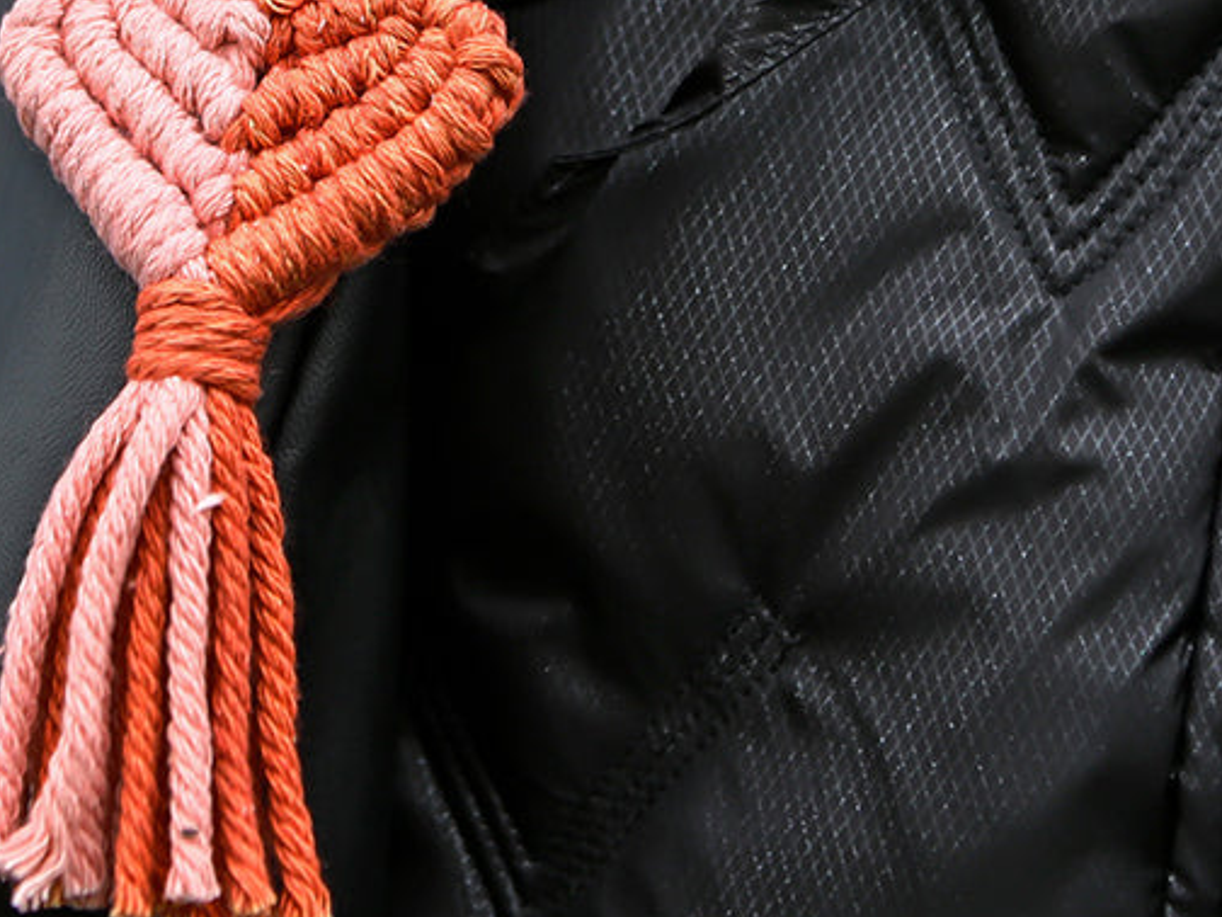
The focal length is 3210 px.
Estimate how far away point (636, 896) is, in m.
0.36
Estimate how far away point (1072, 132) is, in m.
0.34
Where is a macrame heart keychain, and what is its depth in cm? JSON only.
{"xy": [214, 255], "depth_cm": 33.0}
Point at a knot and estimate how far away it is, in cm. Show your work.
Position in the image: (197, 338)
Edge pixels: (134, 311), (260, 365)
Apparent span = sqrt((260 - 134)^2 + (365 - 311)^2) = 137 px
Actual span ≈ 1.4 cm
Distance = focal length * actual span / apparent span = 3210 * 1.4 / 137 = 32.8 cm
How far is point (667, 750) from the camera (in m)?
0.36
